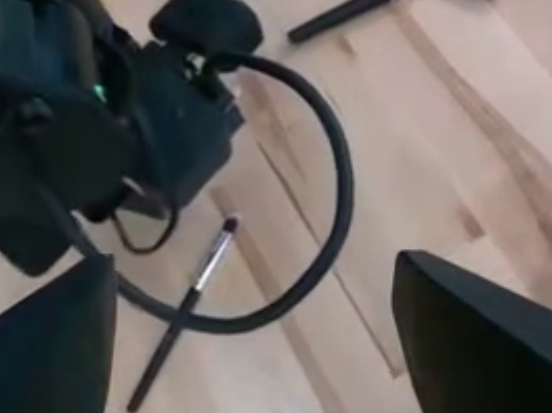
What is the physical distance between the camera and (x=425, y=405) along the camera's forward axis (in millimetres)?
110

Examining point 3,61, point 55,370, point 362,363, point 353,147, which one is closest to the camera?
point 55,370

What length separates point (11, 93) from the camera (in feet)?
0.685

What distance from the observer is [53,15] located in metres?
0.238

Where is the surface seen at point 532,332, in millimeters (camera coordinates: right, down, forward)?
(29, 14, 83)

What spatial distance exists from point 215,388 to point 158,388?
0.035 meters

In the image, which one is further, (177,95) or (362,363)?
(362,363)

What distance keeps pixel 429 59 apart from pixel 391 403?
0.214 meters

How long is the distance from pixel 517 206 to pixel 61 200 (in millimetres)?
273

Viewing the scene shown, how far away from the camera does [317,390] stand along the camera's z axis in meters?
0.399

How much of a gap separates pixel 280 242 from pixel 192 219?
0.060 meters

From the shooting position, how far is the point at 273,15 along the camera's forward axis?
0.476m

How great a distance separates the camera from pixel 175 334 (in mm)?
419

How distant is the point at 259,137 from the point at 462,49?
14.1cm

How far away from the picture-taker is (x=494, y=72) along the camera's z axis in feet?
1.440

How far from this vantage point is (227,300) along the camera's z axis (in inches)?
16.61

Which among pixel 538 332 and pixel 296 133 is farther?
pixel 296 133

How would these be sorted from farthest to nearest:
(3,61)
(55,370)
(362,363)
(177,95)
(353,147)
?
(353,147), (362,363), (177,95), (3,61), (55,370)

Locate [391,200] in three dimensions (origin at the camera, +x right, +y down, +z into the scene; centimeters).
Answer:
(6.9, -0.4, 42.5)

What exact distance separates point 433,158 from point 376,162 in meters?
0.034

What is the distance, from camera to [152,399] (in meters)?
0.411

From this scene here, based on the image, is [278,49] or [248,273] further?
[278,49]

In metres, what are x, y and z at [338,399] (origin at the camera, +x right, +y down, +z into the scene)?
(0.034, 0.108, 0.395)
